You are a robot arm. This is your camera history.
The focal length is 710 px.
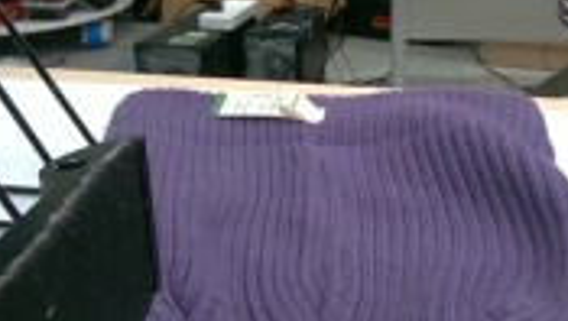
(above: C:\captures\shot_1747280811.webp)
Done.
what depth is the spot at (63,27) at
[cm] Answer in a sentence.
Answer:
The depth is 284.0 centimeters.
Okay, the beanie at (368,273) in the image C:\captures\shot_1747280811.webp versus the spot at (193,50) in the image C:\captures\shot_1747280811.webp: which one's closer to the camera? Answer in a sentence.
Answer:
The beanie at (368,273) in the image C:\captures\shot_1747280811.webp is closest.
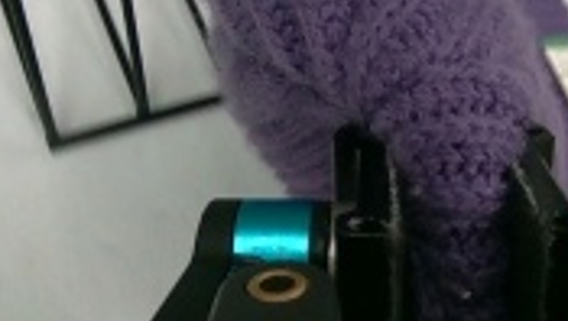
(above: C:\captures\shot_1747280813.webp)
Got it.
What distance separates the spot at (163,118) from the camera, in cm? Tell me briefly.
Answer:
Around 25.3 centimeters.
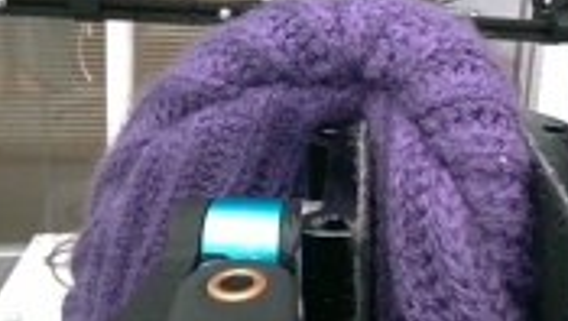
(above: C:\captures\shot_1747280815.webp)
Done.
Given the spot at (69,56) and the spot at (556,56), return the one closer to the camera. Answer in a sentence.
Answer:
It's the spot at (556,56).
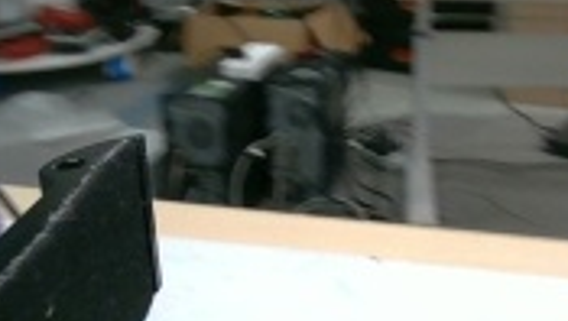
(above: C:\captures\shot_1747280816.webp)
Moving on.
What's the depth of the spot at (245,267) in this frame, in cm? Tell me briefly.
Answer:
Somewhere near 45.0 centimeters.
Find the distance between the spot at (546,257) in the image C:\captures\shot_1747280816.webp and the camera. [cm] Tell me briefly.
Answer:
Looks like 46.6 centimeters.
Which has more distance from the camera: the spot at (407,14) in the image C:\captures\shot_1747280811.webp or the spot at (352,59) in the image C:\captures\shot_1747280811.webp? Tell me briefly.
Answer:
The spot at (352,59) in the image C:\captures\shot_1747280811.webp, by depth.
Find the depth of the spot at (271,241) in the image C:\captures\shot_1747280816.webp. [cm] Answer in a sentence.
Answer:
I'd estimate 50.5 centimeters.
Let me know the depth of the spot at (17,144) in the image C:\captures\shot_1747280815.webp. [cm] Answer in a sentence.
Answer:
The camera is 254.7 centimeters from the spot at (17,144) in the image C:\captures\shot_1747280815.webp.
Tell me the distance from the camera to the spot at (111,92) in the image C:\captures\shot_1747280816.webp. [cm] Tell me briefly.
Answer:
About 284.6 centimeters.
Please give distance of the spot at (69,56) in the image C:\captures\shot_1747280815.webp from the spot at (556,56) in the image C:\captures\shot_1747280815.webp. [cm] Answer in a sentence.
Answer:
It's about 160.7 centimeters.
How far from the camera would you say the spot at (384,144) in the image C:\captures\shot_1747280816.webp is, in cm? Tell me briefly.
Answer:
About 222.2 centimeters.
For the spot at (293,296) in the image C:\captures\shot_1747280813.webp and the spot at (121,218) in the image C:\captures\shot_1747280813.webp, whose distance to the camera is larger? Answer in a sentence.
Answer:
The spot at (121,218) in the image C:\captures\shot_1747280813.webp is more distant.
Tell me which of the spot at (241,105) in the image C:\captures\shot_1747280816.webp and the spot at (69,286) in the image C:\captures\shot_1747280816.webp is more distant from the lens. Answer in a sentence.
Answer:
The spot at (241,105) in the image C:\captures\shot_1747280816.webp is further away.
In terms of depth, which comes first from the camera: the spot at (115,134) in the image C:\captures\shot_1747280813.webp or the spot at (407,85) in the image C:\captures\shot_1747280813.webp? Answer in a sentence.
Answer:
The spot at (407,85) in the image C:\captures\shot_1747280813.webp is the nearer one.
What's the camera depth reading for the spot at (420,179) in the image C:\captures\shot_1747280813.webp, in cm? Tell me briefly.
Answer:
About 9.0 centimeters.
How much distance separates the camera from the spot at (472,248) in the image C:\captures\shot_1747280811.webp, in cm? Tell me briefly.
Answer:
Looks like 25.0 centimeters.
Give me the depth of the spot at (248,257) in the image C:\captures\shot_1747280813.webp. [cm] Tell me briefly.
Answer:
Depth: 8.5 centimeters.
